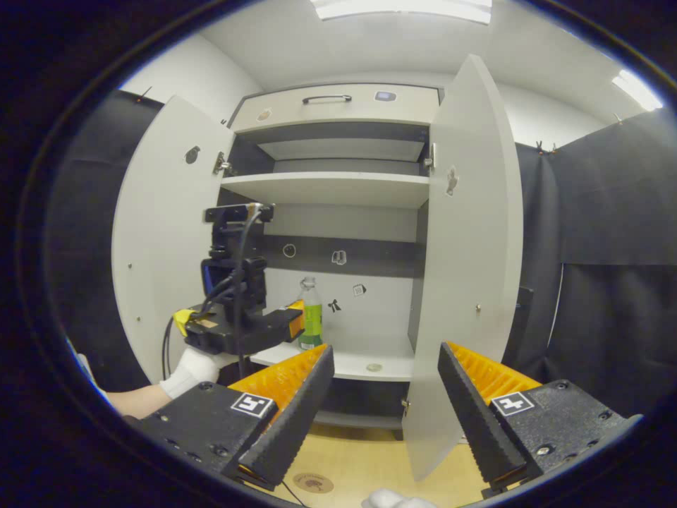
What is the direct line distance between the surface at x=429, y=384 and the surface at x=373, y=323, in centimeters? Leave out the unit.
35.1

In this picture, how far from the camera is the surface at x=374, y=200, in centimeters? Leave out the unit.
55.6

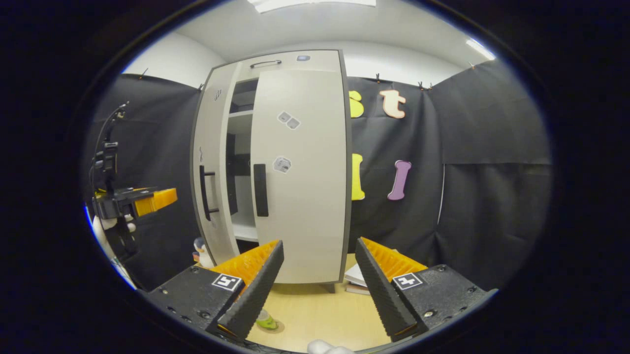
What is the direct line distance between the surface at x=319, y=243 and the surface at x=337, y=183, in centimeters? Leave out the unit.
19.9

In this picture, how far from the camera is the surface at x=371, y=288, in centimeters? Leave out the unit.
8.2

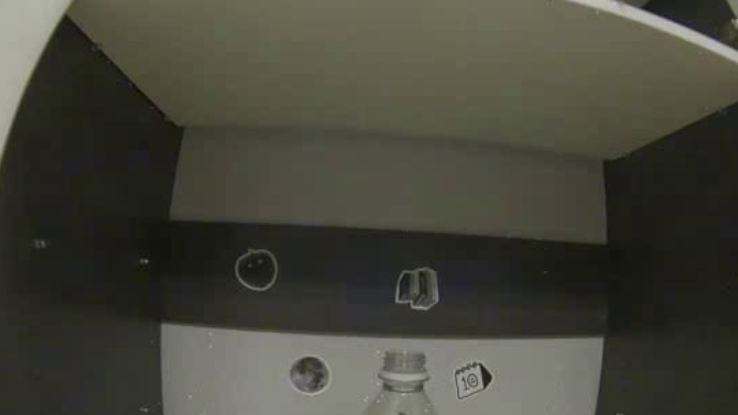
What is the direct line distance between the surface at x=444, y=406 and the surface at x=263, y=182, in centimeters? Leave out the unit.
31.1

In this picture, how far from the camera is the surface at x=137, y=410, in centimeters? Leave out the unit.
31.1

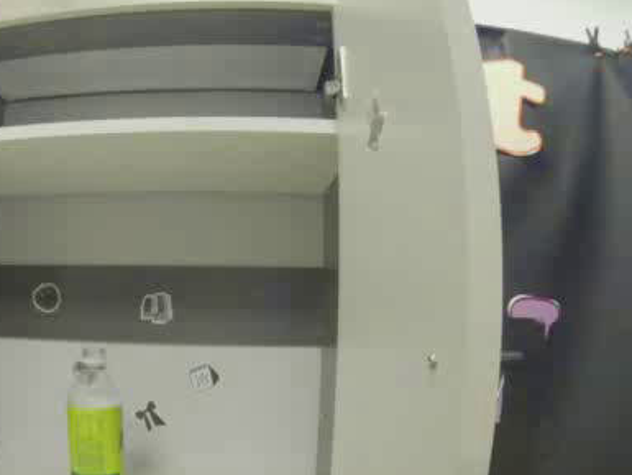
What is the direct line distance between the surface at x=105, y=4 and the surface at x=568, y=411, in centimeters? Leave out the unit.
113.2

In this picture, how far from the camera is the surface at x=626, y=365, in centimeters? Leave out the unit.
97.0

